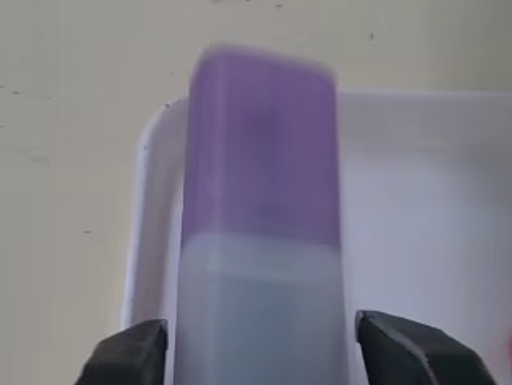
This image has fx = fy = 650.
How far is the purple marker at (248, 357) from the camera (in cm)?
9.1
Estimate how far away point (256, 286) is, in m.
0.094
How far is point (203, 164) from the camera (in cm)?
10.7
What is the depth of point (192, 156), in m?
0.109
